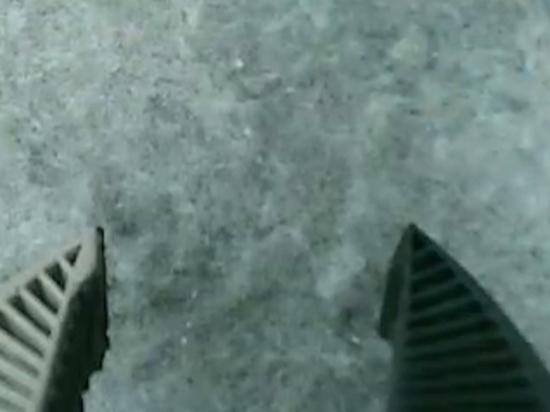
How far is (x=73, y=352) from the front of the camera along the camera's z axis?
0.11 m

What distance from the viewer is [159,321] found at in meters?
0.15

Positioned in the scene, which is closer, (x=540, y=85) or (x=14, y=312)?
(x=14, y=312)

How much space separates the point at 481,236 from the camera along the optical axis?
0.16 meters

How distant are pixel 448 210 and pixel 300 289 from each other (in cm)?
3.3

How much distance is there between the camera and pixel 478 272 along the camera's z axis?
15.6cm

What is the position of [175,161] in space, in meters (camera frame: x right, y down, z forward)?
(-0.020, -0.009, 0.159)

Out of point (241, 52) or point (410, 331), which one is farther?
point (241, 52)

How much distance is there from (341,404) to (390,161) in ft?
0.16

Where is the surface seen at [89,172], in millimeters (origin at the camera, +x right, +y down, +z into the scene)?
(-39, -7, 159)

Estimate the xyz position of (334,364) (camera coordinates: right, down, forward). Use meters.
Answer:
(0.011, 0.030, 0.154)

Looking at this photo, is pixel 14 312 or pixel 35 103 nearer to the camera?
pixel 14 312

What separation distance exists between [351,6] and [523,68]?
36 millimetres

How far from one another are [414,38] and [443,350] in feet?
0.26

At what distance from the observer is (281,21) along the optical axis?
163mm

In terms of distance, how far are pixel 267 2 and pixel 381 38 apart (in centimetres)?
2.5

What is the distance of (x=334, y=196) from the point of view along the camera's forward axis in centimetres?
15.8

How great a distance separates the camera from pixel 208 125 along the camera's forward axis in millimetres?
160

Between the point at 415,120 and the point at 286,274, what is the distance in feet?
0.13

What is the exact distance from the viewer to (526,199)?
158mm

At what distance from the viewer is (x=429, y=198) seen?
158mm
